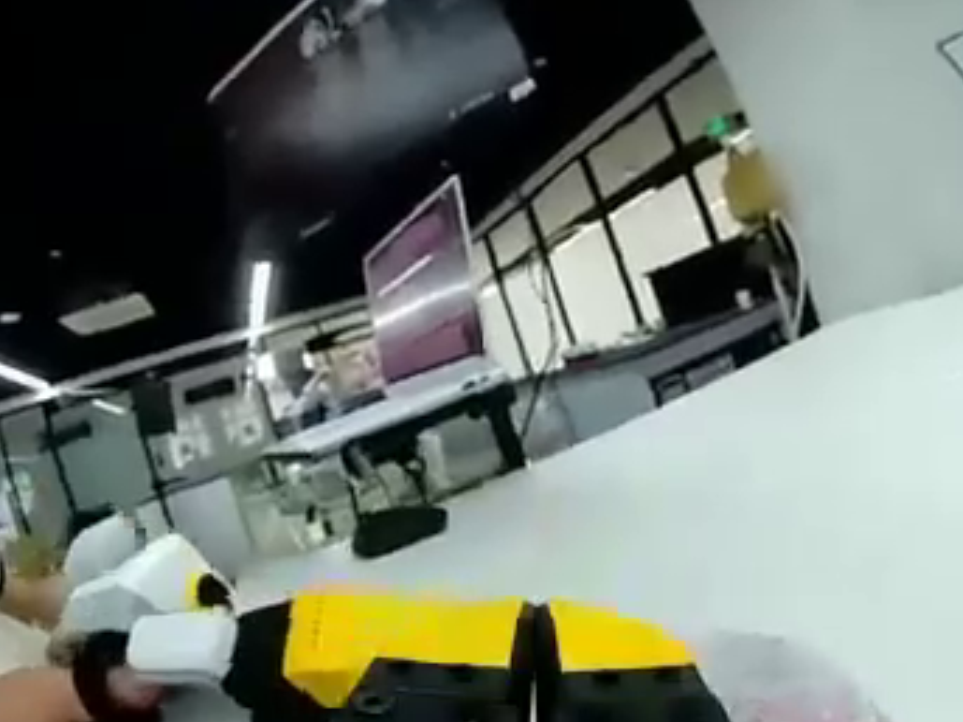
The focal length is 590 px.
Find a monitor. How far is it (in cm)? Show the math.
Pixel: (416, 273)
Edge pixels: (410, 212), (432, 368)
Apparent size = sqrt((432 - 410)^2 + (368 - 212)^2) = 158 px
True size ≈ 22.5 cm
Distance = focal length * true size / apparent size = 590 * 22.5 / 158 = 84.0 cm
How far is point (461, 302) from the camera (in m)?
0.736
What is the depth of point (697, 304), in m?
3.643
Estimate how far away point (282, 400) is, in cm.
536.3
